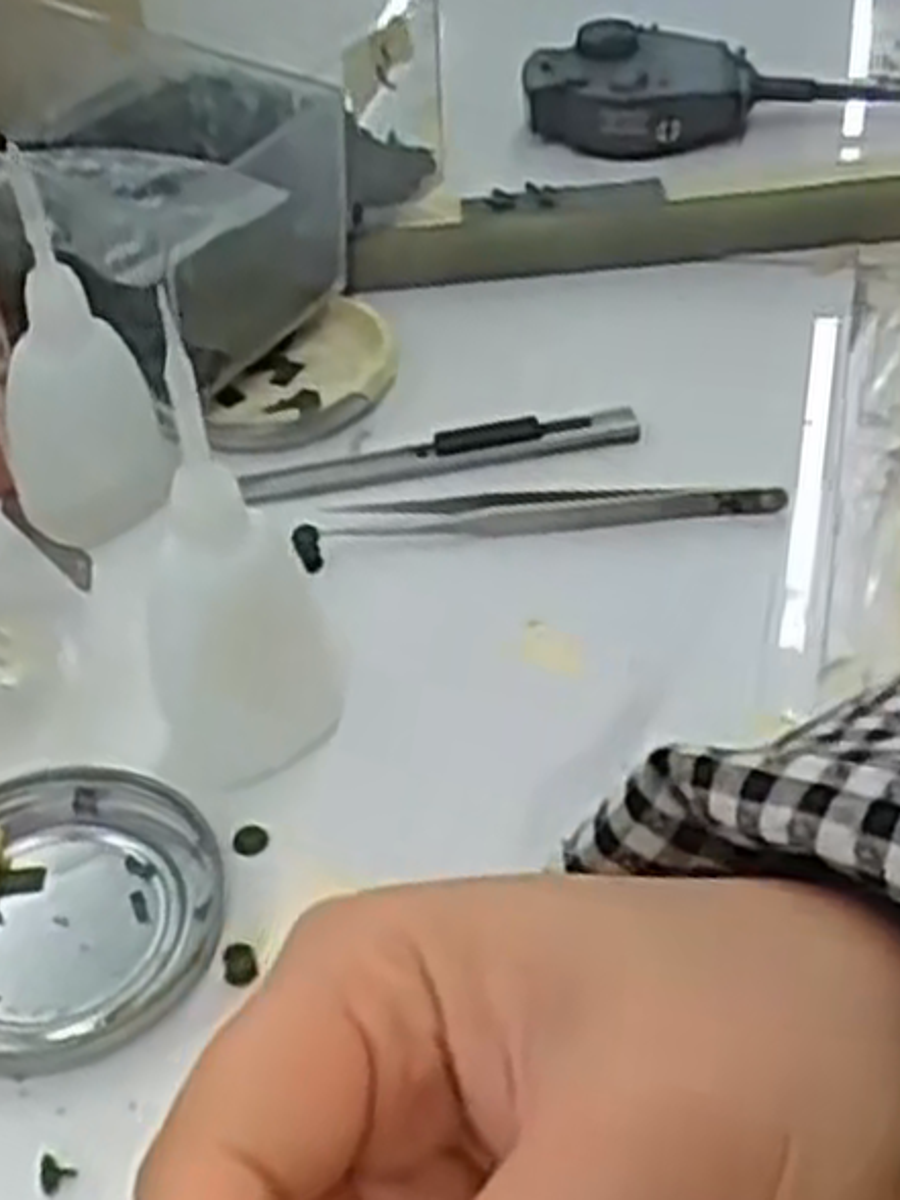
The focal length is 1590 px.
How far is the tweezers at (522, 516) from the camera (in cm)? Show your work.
Edges: (313, 525), (789, 501)
Actual span across the line of sight: about 13.5 cm
Span in pixels = sqrt((789 - 313)^2 + (525 - 501)^2) = 477 px
Distance = focal length * actual span / span in pixels = 1590 * 13.5 / 477 = 45.0 cm
